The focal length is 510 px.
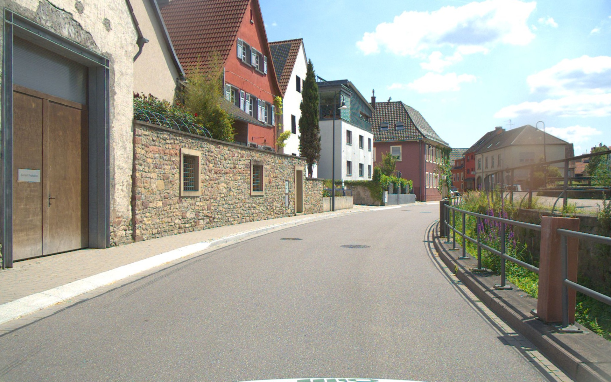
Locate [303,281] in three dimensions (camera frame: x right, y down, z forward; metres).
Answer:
(-0.13, 1.53, 8.86)

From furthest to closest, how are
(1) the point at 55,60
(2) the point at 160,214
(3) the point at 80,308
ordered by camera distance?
(2) the point at 160,214 → (1) the point at 55,60 → (3) the point at 80,308

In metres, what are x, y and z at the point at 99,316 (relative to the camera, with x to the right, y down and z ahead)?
(-2.53, 1.48, 6.18)

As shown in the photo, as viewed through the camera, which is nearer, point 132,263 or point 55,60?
point 132,263

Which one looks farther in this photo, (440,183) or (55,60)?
(440,183)

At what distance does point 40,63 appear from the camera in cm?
1024

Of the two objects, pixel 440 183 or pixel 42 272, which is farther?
pixel 440 183

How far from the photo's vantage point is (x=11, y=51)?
345 inches

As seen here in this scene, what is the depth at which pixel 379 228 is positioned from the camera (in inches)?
826

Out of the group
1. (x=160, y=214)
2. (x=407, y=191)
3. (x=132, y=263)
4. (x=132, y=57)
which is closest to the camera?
(x=132, y=263)

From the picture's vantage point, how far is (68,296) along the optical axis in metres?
7.18

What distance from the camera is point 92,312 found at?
250 inches

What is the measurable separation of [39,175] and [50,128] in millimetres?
984

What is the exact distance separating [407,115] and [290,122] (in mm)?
36111

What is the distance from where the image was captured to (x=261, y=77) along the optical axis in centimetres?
2880

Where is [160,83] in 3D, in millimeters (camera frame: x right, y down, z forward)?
(-5677, -3748, 19446)

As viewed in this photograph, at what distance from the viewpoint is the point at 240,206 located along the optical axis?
65.8ft

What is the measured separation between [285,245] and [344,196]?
22.4 meters

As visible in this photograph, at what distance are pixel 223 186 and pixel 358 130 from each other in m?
36.3

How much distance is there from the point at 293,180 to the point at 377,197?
20463 mm

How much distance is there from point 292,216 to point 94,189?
1440 cm

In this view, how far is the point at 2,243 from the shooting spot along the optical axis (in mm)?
8580

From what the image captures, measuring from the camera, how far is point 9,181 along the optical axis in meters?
8.79
